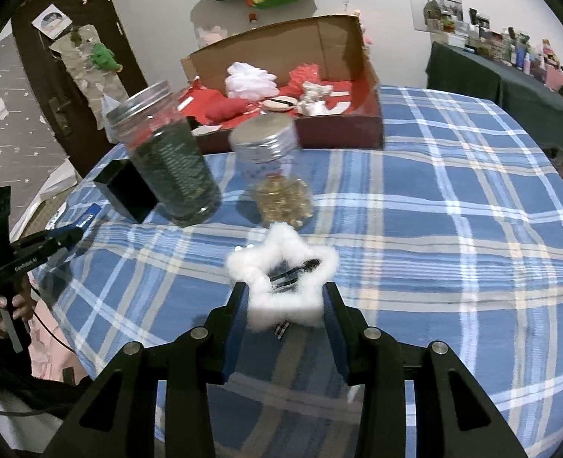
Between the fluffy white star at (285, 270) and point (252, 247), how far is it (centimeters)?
roughly 2.3cm

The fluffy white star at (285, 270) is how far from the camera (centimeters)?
Somewhere near 13.0cm.

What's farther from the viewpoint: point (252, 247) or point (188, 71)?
My answer is point (188, 71).

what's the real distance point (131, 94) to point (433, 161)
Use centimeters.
About 175.9cm.

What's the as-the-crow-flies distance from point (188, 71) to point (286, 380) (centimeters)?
My estimate is 54.8cm.

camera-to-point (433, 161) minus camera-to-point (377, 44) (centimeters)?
-62.6cm.

